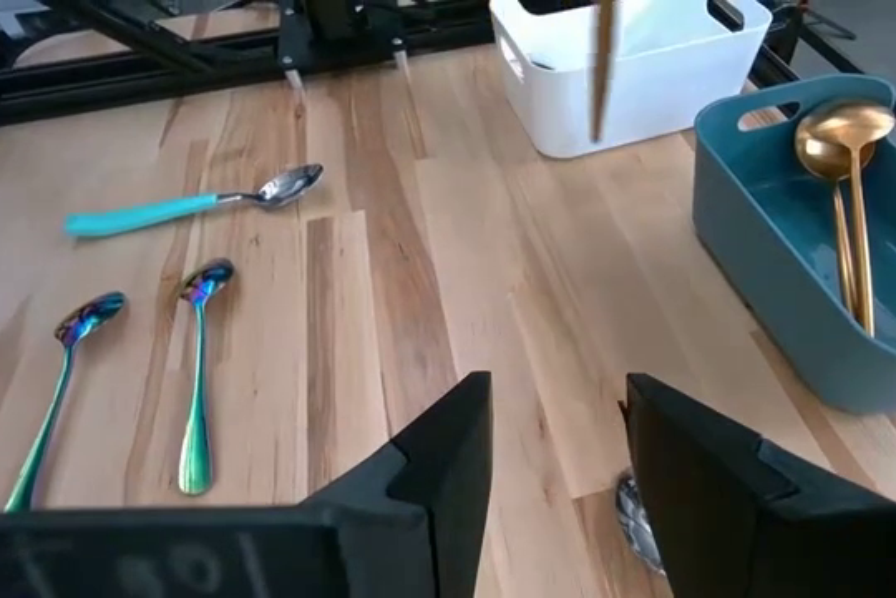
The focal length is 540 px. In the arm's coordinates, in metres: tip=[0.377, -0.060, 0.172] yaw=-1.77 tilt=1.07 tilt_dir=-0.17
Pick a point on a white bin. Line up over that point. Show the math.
White bin: at (629, 72)
Going straight down, the gripper lands at: (561, 596)
Gap right in the picture ≈ 0.066 m
Gap up in the picture ≈ 0.318 m
Picture right, in the arm's axes = (cos(yaw), sin(yaw)) = (cos(-1.77), sin(-1.77)) = (-0.198, -0.980)
Picture up, in the arm's axes = (-sin(yaw), cos(yaw)) = (0.980, -0.198)
Move = gap right × picture right + gap up × picture up = 0.066 × (-0.198, -0.980) + 0.318 × (0.980, -0.198) = (0.299, -0.128) m
Target = tip + move = (0.377, -0.060) + (0.299, -0.128) = (0.676, -0.188) m
Length of the move = √(0.299² + (-0.128)²) = 0.325 m
Lined up before the move (within 0.02 m)? 0.325 ≥ 0.02, so no
